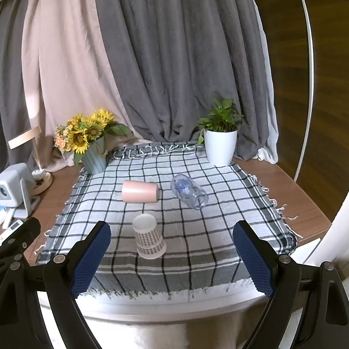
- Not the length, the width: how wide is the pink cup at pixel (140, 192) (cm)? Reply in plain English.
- Side to side, the width of the pink cup at pixel (140, 192) is about 6.8 centimeters.
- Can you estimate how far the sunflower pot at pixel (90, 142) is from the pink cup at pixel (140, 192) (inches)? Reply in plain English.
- The distance of the pink cup at pixel (140, 192) from the sunflower pot at pixel (90, 142) is about 11.1 inches.
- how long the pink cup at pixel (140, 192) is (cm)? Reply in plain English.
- The actual length of the pink cup at pixel (140, 192) is close to 11.3 centimeters.
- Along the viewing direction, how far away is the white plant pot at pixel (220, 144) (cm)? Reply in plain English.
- The white plant pot at pixel (220, 144) has a depth from the camera of 65.6 centimeters.
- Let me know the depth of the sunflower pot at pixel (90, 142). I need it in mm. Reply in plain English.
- Seen from the camera, the sunflower pot at pixel (90, 142) lies at a depth of 594 millimeters.
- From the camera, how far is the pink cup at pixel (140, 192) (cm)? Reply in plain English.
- Relative to the camera, the pink cup at pixel (140, 192) sits at a depth of 52.1 centimeters.
